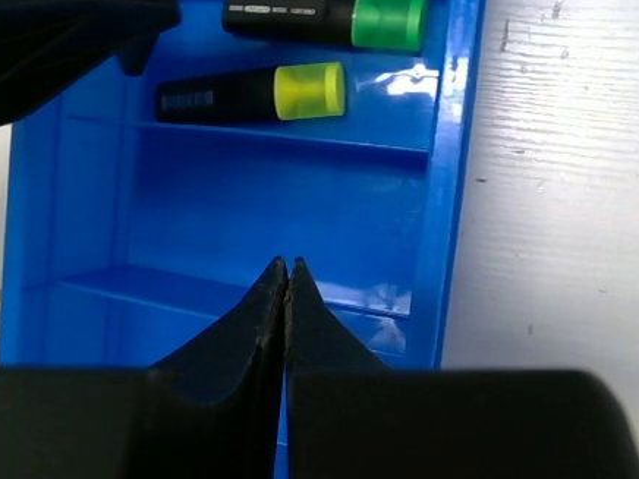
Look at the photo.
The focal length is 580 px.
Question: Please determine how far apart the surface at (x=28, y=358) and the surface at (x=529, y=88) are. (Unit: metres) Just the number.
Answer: 0.270

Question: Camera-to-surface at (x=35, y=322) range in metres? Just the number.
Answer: 0.275

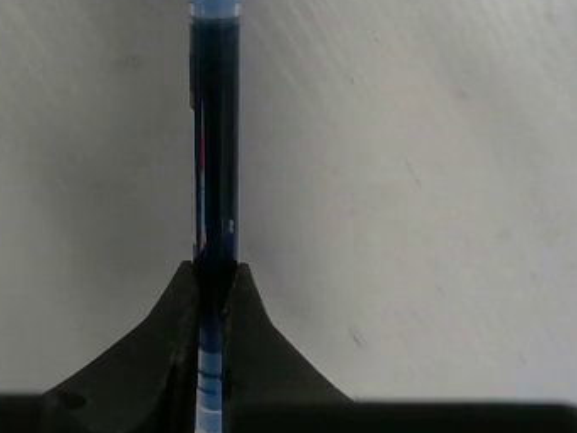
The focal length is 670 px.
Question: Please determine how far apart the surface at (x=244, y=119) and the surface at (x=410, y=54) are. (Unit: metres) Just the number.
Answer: 0.043

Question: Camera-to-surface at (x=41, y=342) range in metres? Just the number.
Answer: 0.208

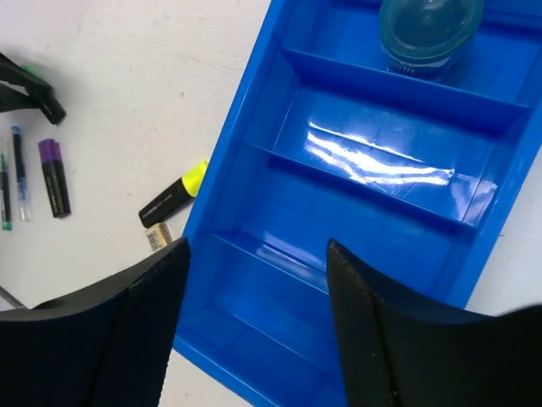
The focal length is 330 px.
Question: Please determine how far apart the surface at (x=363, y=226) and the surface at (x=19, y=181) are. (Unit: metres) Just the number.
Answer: 0.481

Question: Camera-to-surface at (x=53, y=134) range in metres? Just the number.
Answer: 0.457

